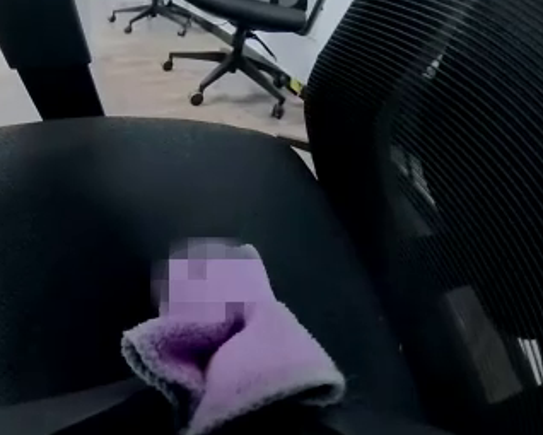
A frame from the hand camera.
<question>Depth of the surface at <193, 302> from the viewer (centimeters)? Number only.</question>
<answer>9.6</answer>
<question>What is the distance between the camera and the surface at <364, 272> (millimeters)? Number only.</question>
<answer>193</answer>
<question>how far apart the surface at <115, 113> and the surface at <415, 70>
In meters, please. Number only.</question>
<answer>1.046</answer>
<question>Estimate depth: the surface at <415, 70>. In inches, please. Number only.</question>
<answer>5.0</answer>
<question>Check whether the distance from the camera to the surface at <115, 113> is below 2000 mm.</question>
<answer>Yes</answer>
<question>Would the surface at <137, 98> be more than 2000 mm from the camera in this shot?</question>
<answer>No</answer>
